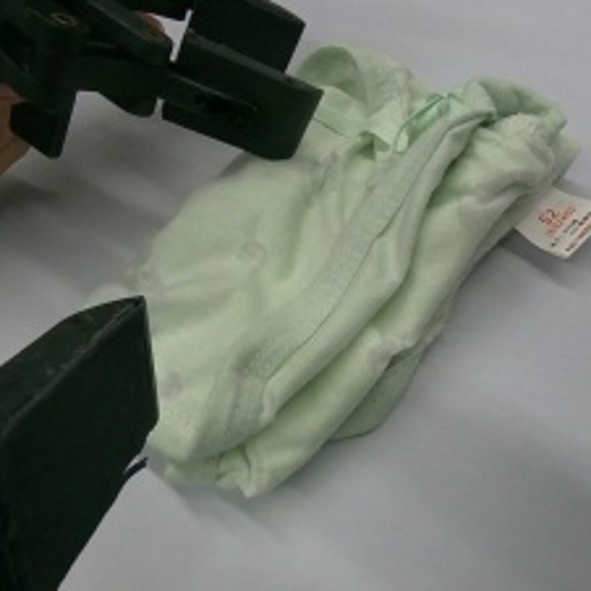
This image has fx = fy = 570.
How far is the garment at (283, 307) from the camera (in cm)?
14.8
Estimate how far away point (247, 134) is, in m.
0.170
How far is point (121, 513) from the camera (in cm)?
13.8
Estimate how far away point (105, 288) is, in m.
0.179
